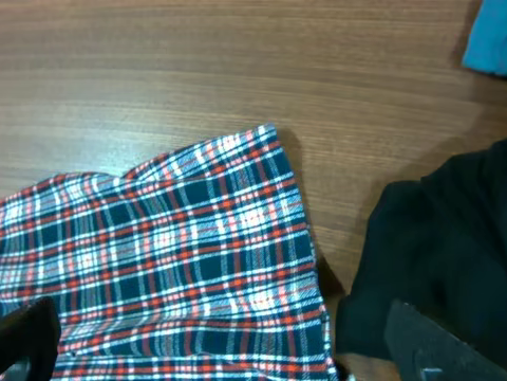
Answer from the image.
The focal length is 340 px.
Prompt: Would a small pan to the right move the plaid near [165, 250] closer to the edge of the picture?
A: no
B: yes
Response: B

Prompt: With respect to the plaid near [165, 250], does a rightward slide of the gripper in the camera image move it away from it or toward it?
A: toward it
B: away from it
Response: B

